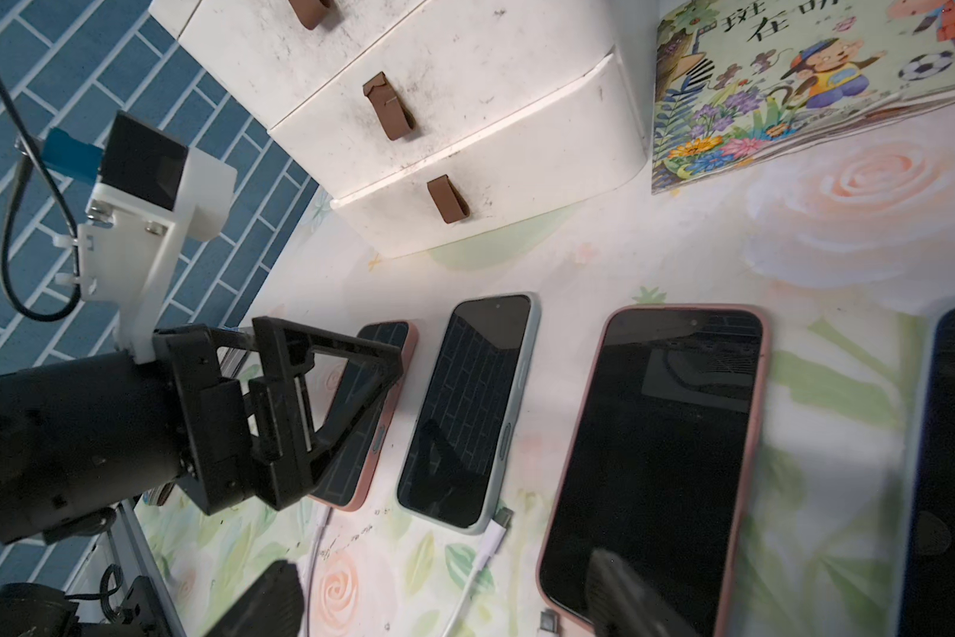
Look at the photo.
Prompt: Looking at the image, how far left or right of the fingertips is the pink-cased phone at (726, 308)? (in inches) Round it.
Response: right by 6 inches

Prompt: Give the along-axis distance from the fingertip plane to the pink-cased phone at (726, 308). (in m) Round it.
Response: 0.12 metres

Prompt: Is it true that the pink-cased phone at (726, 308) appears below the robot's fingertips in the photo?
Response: no

